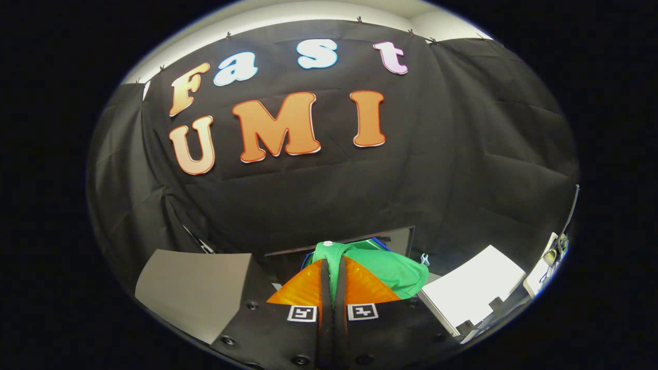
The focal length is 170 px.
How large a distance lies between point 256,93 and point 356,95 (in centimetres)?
45.9

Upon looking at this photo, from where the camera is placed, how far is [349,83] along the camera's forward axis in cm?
65.3

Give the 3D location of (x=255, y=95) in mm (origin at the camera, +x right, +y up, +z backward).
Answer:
(-331, 460, -597)

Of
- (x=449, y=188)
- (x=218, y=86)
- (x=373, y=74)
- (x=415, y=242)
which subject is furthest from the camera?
(x=415, y=242)

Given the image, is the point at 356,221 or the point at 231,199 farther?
the point at 356,221

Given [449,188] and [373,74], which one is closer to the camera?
[373,74]

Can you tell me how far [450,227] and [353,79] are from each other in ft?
4.00

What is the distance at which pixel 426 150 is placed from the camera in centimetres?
82.1

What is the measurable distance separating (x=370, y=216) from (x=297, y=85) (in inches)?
34.13

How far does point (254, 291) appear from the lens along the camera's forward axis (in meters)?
0.26

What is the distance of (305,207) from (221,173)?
0.47 m

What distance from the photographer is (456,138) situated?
0.76 m

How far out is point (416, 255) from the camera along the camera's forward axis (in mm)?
1095

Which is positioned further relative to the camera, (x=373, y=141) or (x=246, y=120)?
(x=373, y=141)

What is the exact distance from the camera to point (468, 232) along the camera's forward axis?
0.82 meters

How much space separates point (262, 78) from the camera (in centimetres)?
57.4

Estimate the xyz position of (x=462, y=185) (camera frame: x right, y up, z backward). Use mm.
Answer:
(835, 1, -804)

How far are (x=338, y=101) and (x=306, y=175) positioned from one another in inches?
16.60

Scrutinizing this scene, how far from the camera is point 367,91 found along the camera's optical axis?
67.9cm

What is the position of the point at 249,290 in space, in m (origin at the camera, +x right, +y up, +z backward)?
(-0.164, -0.244, -0.242)

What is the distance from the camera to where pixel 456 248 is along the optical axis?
897 mm

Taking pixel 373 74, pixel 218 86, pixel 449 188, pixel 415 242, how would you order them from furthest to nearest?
pixel 415 242 > pixel 449 188 > pixel 373 74 > pixel 218 86

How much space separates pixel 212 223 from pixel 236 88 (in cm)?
87.0
